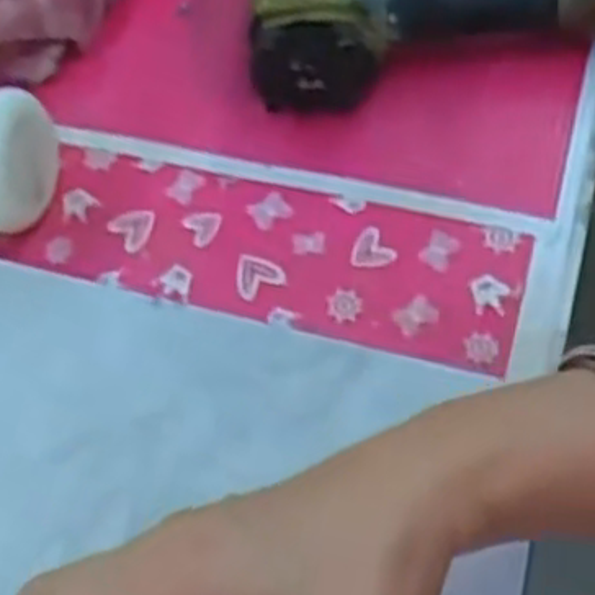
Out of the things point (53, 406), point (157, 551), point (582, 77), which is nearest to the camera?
point (157, 551)

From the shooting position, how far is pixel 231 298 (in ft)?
1.537

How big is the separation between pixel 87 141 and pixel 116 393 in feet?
0.499

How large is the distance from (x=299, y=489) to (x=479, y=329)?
0.485 feet

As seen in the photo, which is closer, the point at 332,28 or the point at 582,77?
the point at 332,28

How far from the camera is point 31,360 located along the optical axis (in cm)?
43.0

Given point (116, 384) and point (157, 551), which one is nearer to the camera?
point (157, 551)

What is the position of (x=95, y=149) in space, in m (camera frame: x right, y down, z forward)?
(-0.101, -0.074, 0.515)

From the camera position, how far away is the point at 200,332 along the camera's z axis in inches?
17.36

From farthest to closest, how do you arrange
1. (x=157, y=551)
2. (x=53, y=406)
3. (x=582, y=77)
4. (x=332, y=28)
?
(x=582, y=77) → (x=332, y=28) → (x=53, y=406) → (x=157, y=551)

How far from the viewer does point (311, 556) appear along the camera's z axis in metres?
0.309

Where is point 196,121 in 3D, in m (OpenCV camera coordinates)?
(-0.050, -0.088, 0.514)

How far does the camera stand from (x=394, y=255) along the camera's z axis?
46.6 centimetres

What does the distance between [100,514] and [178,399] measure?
0.180 feet

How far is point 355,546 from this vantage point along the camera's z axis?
12.19 inches

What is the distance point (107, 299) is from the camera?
44.8 cm

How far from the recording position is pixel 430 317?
45.1 cm

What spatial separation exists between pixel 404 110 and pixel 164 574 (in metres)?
0.267

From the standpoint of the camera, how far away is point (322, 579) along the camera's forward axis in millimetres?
307

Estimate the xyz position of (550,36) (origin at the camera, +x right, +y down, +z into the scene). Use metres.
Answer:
(0.122, -0.126, 0.499)

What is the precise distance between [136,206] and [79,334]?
0.283 ft

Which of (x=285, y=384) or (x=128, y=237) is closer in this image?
(x=285, y=384)

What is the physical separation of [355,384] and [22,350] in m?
0.139
